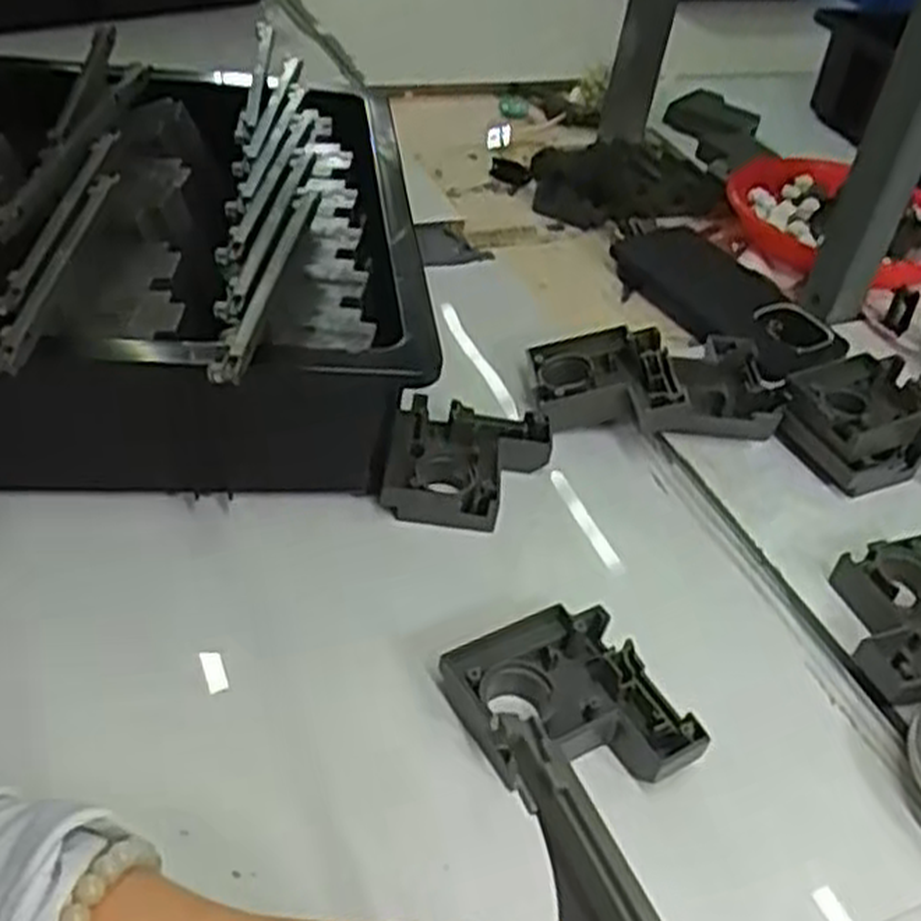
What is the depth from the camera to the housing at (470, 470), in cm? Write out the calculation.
Opposite edges: (390, 435), (549, 461)
True size across the view ≈ 8.2 cm
Size in the image = √((549 − 390)² + (461 − 435)²) = 161 px
Focal length ≈ 990 px
Depth = focal length × true size / size in the image = 990 × 8.2 / 161 = 50.4 cm
